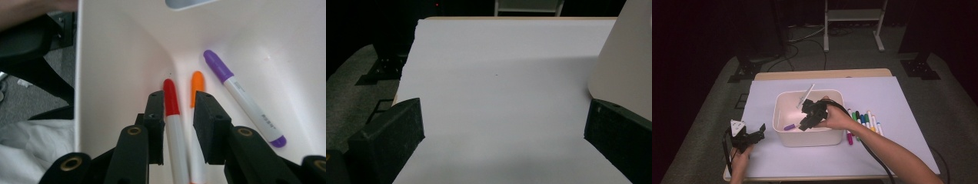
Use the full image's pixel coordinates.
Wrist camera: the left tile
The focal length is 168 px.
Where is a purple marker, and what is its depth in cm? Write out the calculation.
Pixel: (242, 101)
Endpoints: (205, 51), (282, 147)
Size in the image = sqrt((282 - 205)^2 + (147 - 51)^2) = 123 px
Real size: about 13.5 cm
Depth = focal length * real size / size in the image = 168 * 13.5 / 123 = 18.4 cm
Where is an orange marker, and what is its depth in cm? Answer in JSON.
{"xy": [197, 82], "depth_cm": 20.4}
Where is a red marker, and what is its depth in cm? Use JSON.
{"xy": [172, 103], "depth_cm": 19.7}
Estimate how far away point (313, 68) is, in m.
0.17
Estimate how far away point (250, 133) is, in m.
0.07
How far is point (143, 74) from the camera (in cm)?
16.4
